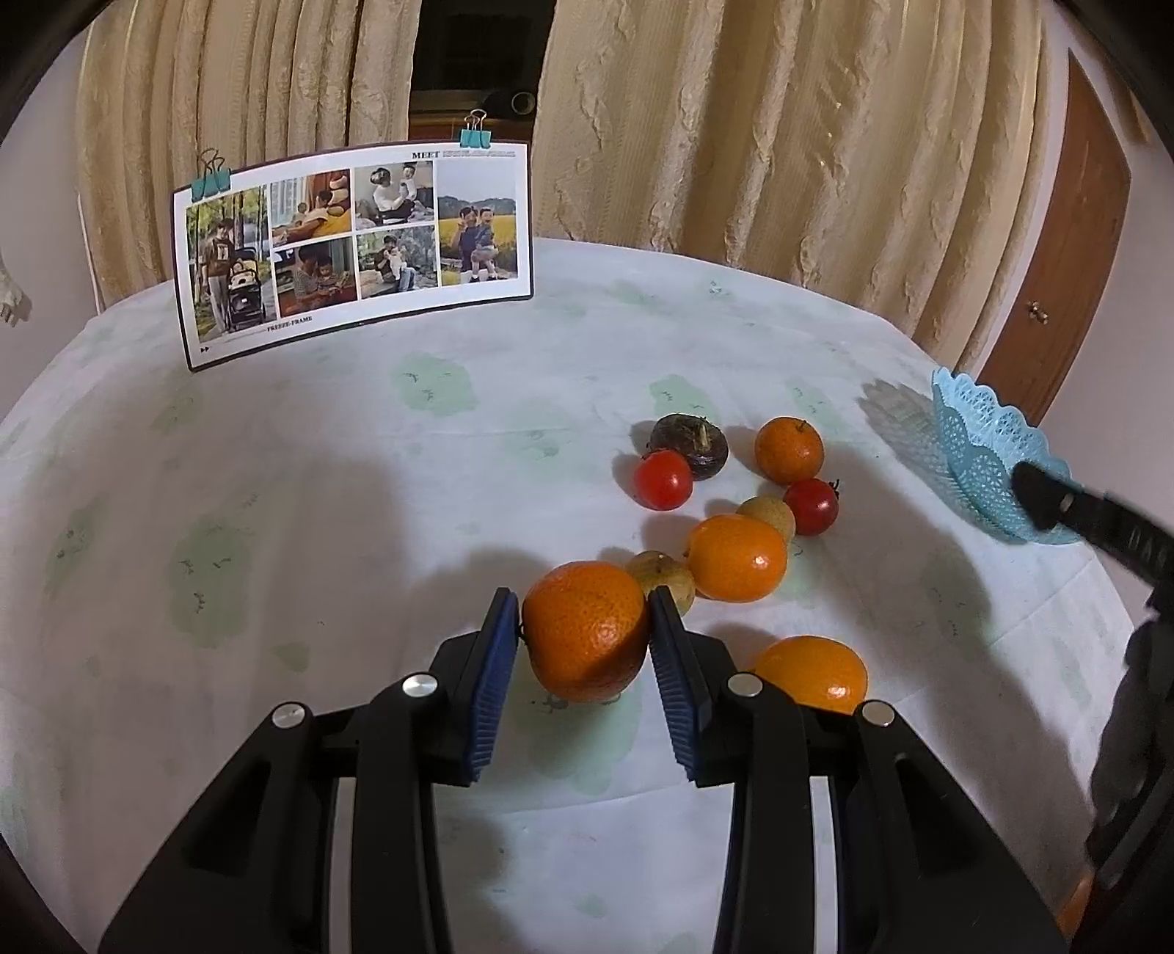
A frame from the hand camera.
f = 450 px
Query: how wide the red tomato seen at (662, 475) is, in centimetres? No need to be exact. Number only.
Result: 3
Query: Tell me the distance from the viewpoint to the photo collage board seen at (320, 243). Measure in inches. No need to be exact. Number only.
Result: 10
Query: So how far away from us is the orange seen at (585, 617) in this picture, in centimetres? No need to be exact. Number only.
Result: 10
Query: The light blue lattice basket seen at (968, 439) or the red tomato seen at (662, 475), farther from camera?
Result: light blue lattice basket
